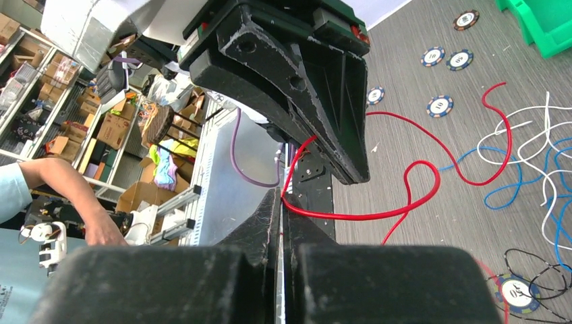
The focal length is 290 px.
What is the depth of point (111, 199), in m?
3.45
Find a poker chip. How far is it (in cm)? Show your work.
Location: (440, 106)
Edges: (430, 116), (449, 96)
Apparent size = sqrt((449 - 430)^2 + (116 - 96)^2) = 28 px
Physical size ≈ 4.2 cm
Distance = focal length * physical size / apparent size = 290 * 4.2 / 28 = 43.5 cm
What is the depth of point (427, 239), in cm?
40.8
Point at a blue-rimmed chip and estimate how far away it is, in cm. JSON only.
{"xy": [513, 293], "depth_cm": 32.0}
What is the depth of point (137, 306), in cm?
3.0
